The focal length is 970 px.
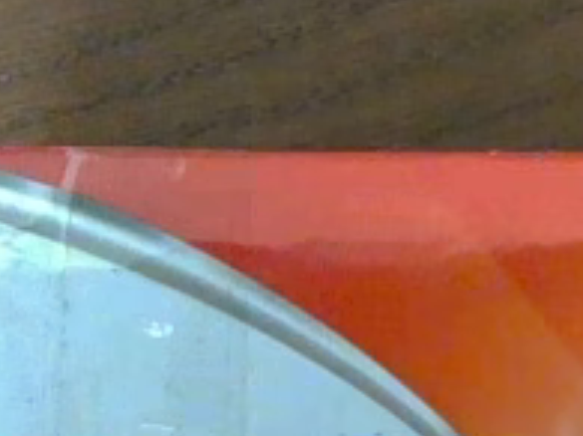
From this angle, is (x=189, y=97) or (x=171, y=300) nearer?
(x=171, y=300)

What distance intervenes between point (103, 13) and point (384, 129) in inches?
1.24

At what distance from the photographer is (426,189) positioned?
0.209ft

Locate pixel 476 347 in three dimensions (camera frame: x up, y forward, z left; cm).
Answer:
(-0.8, 6.2, -1.2)

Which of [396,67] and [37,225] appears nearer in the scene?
[37,225]

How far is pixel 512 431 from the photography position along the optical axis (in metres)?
0.06

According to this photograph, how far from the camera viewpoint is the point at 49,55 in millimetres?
103

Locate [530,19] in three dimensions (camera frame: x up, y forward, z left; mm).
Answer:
(21, 102, -25)

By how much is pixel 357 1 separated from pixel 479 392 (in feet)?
0.17

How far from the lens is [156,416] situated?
6.3 centimetres

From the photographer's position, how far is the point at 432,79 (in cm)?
10.2

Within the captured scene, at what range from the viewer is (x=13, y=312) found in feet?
0.21

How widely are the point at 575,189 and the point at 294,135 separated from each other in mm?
44

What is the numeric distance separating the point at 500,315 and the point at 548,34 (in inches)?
1.93

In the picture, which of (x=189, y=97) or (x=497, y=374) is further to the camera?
(x=189, y=97)

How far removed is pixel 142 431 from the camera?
6.3cm

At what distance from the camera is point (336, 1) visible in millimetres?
102

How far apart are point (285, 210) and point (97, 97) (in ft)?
0.15

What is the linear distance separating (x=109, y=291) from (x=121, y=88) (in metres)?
0.04

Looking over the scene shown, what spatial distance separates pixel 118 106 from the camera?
0.10 meters

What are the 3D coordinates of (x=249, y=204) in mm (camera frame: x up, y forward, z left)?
(1, 63, 3)
